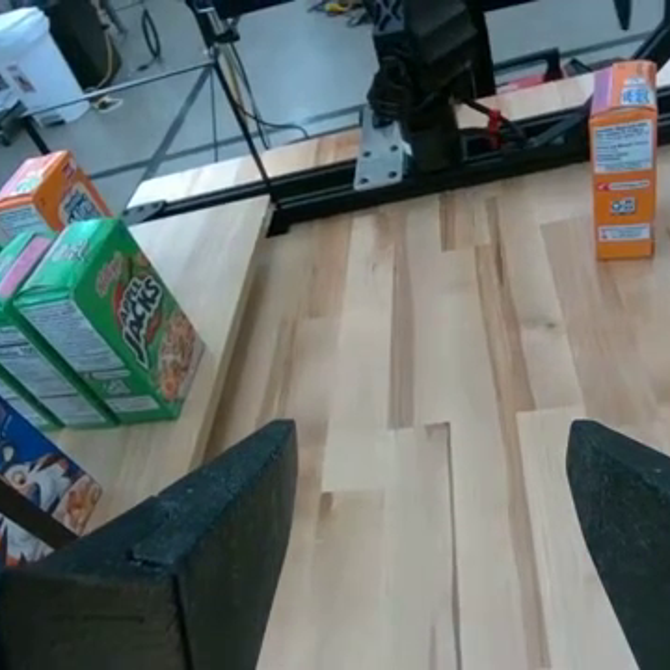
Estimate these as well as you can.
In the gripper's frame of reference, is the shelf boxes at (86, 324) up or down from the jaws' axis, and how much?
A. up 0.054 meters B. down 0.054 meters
B
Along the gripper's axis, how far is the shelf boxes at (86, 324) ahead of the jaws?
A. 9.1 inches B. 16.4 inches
A
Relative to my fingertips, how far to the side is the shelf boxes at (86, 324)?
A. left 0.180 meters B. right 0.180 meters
A
